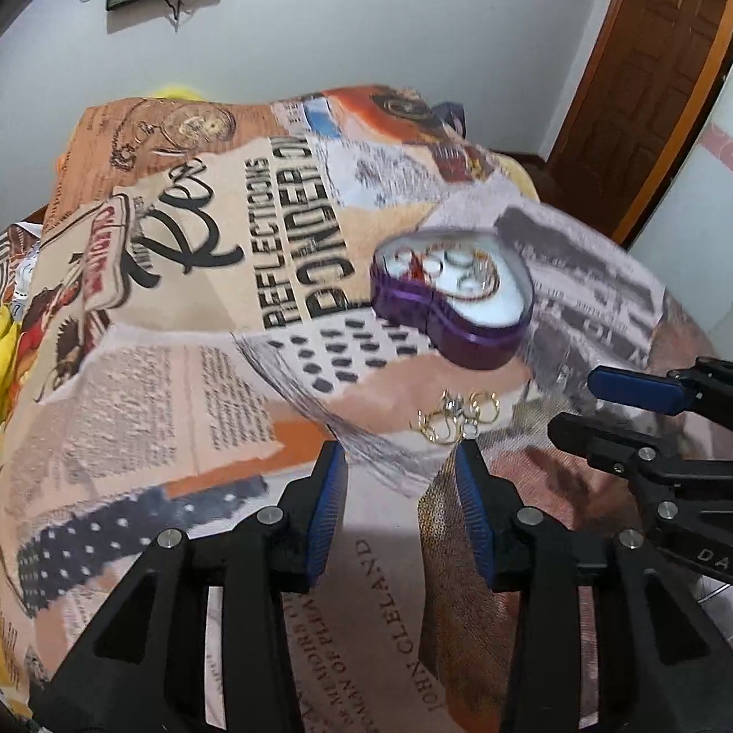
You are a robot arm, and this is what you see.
[request] Across, is the purple heart-shaped box bigger than 5.4 cm?
[reply] yes
[request] From where this photo was taken, how far away is the purple heart-shaped box?
[reply] 19.0 cm
